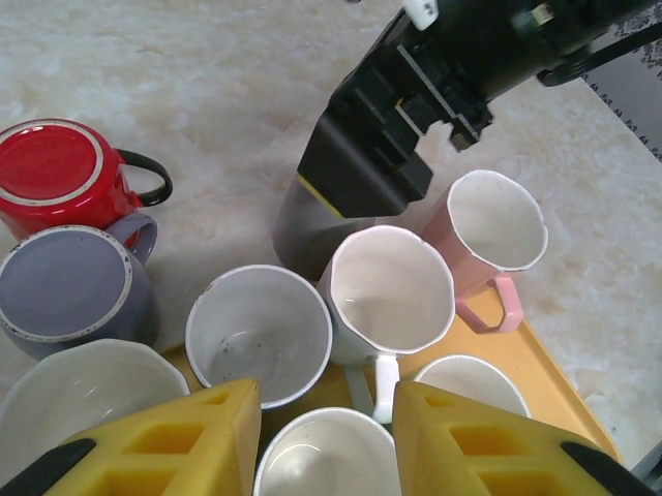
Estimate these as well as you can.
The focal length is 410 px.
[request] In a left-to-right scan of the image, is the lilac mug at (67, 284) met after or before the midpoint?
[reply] before
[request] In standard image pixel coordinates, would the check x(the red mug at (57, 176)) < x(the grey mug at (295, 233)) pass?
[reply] yes
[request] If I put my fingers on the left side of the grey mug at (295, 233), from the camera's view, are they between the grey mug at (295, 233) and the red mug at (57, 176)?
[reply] yes
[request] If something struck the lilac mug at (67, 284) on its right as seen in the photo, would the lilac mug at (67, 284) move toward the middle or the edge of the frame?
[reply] the edge
